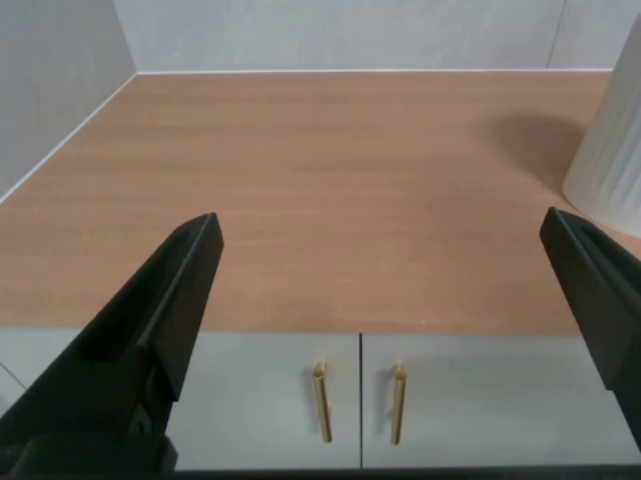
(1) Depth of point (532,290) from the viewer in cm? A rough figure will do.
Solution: ~40 cm.
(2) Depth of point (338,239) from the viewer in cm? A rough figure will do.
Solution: ~47 cm.
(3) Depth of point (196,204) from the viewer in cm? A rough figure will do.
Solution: ~53 cm.
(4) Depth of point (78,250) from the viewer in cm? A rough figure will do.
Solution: ~48 cm.
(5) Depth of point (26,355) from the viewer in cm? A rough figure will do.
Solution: ~44 cm.
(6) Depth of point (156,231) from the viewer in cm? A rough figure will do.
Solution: ~50 cm.
